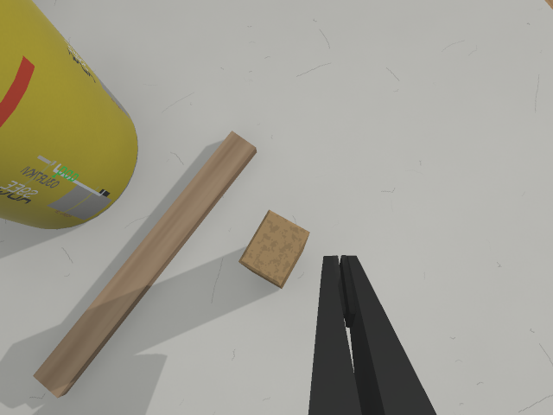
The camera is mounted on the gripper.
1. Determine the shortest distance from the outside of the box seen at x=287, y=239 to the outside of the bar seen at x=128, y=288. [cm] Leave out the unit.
3
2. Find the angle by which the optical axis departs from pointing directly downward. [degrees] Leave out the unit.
13
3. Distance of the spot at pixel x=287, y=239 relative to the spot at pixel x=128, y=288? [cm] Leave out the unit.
9
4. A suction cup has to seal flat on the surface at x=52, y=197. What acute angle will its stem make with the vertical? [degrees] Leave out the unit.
90
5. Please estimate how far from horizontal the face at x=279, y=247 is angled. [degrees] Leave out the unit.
0
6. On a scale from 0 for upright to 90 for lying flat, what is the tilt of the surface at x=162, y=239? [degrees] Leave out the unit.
90
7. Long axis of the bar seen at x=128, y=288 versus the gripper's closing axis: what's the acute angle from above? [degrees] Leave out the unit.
52
